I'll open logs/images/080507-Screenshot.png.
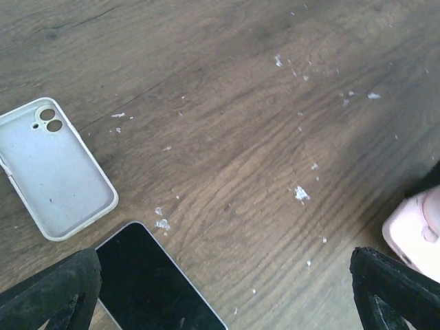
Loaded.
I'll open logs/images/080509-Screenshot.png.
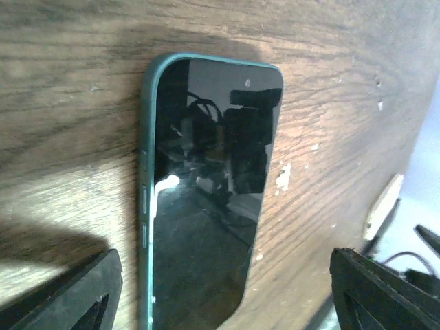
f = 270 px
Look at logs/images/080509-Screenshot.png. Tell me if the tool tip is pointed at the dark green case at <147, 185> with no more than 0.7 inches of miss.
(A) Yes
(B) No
(B)
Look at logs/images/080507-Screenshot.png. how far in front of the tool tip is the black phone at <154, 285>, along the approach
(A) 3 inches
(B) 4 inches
(B)
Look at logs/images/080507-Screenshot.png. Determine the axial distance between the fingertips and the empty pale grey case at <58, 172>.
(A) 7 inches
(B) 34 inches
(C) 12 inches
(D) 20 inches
(A)
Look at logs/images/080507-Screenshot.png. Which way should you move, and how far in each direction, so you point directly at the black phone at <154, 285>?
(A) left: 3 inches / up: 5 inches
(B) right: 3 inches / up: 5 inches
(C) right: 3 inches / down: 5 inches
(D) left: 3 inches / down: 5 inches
(D)
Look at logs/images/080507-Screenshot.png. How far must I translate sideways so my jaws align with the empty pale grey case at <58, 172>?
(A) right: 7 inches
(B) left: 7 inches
(B)
